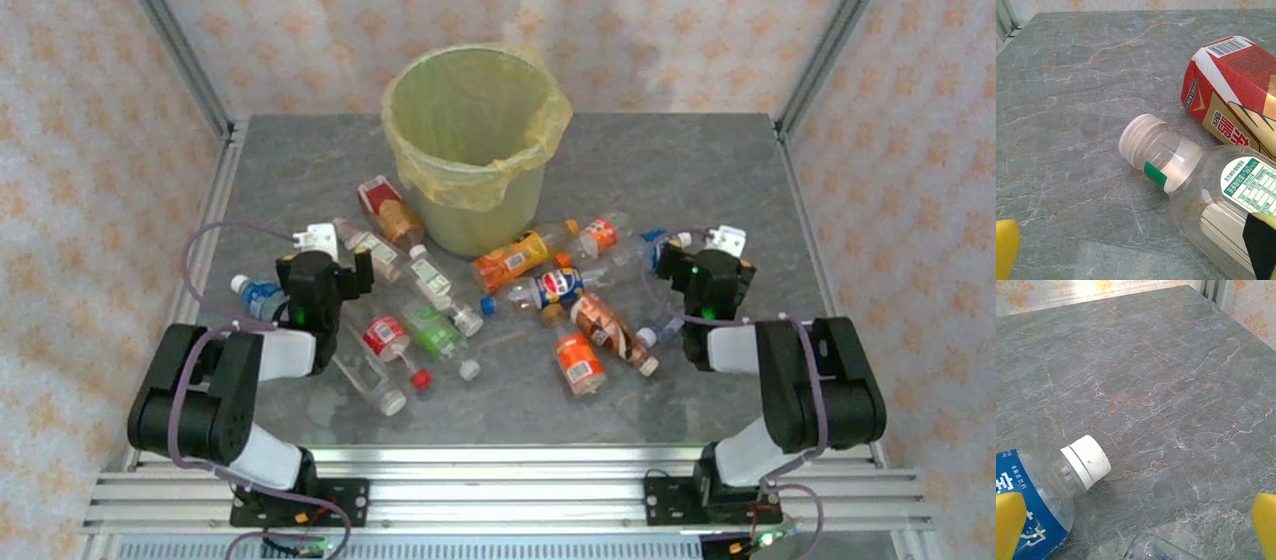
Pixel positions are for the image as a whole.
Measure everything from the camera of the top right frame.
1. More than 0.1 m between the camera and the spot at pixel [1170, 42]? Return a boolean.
True
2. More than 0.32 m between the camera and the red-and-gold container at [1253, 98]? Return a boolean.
False
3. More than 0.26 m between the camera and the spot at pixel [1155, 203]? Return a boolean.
False
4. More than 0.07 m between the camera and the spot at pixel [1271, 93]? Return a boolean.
True
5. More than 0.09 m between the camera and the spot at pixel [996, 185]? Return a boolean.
True
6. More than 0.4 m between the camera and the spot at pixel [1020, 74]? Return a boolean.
False
